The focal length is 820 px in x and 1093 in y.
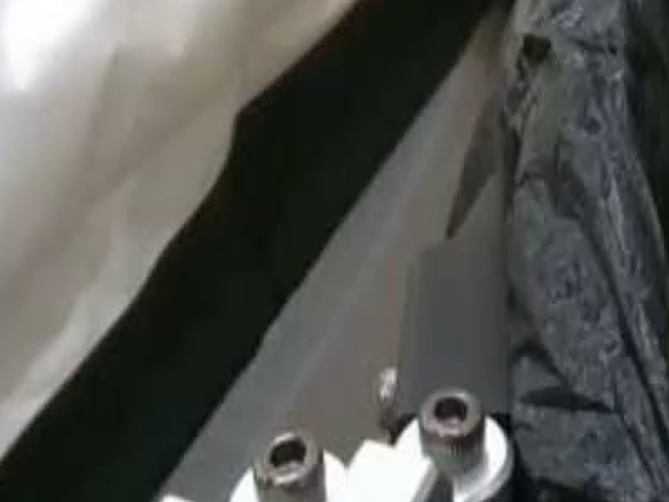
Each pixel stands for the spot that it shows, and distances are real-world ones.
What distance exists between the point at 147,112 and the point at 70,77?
0.143 feet

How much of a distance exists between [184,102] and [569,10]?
31.8cm

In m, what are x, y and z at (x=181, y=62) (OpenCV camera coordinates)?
(-0.070, -0.066, 0.397)

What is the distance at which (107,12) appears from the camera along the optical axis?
364 millimetres

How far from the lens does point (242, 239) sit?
0.504 metres

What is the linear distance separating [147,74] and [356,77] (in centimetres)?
25.0

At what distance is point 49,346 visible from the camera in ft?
1.222

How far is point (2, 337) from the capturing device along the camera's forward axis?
349 mm

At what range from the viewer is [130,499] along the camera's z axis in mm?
438

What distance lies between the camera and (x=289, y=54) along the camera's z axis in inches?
19.91

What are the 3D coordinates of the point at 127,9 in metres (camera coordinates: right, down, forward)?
(-0.088, -0.079, 0.372)

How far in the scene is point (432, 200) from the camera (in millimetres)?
683

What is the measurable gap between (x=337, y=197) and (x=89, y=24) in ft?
0.862

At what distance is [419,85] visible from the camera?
70.4cm

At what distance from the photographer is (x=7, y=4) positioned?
0.335 meters

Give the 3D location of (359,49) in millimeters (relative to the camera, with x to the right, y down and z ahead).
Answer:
(20, -113, 610)
